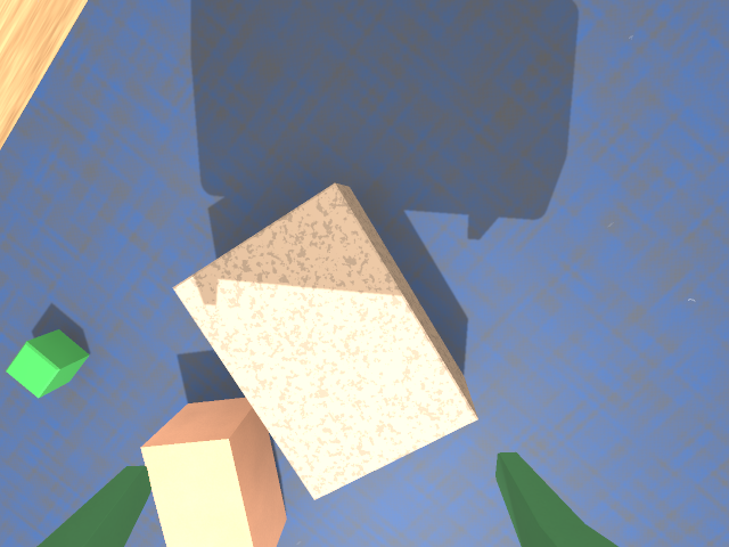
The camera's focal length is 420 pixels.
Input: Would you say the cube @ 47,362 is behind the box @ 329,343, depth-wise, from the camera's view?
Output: yep
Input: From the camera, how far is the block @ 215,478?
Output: 18.3 centimeters
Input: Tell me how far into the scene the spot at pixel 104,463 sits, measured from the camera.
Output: 23.6 centimeters
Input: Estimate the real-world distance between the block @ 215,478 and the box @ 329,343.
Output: 8.3 centimeters
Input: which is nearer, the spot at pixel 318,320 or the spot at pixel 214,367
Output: the spot at pixel 318,320
